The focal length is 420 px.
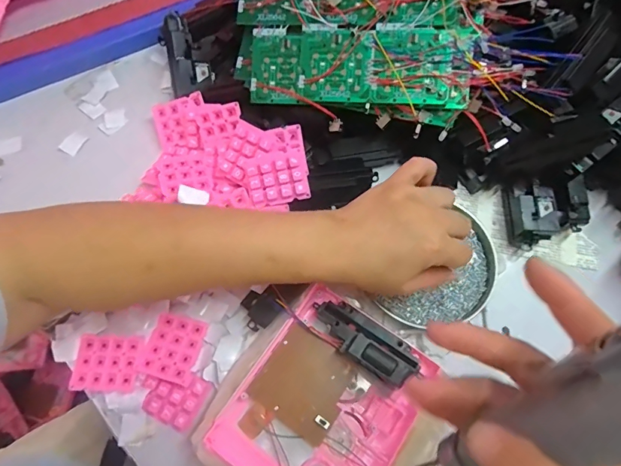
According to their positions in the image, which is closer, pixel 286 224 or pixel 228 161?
pixel 286 224

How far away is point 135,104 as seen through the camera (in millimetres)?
500

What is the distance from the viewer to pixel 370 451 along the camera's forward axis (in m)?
0.347

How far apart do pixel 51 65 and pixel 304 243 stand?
1.333ft

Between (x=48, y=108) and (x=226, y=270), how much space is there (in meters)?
0.360

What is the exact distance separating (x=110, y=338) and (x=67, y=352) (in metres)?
0.041

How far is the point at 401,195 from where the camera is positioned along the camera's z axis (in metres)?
0.337

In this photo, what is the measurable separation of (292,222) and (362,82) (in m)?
0.181

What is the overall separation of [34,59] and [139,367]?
380 mm

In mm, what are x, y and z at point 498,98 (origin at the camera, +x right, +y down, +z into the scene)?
(183, -131, 410)

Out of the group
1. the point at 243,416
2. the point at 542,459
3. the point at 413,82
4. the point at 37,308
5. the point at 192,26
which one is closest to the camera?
the point at 542,459

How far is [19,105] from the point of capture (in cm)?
50.1

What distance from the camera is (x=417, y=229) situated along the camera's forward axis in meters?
0.321

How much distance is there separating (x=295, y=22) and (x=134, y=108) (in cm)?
21.5

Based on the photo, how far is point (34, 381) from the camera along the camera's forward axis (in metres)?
1.006

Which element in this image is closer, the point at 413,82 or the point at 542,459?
the point at 542,459

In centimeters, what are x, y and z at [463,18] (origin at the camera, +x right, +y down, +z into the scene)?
(14.7, -20.6, 40.6)

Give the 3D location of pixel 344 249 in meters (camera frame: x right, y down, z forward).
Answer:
(0.025, 0.013, 0.314)

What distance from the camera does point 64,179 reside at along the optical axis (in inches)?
18.42

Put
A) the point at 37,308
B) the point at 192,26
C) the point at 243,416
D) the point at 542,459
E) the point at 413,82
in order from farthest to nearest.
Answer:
the point at 192,26 → the point at 413,82 → the point at 243,416 → the point at 37,308 → the point at 542,459

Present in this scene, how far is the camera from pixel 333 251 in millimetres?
313

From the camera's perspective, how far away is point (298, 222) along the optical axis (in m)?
0.320

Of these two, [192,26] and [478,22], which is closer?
[478,22]
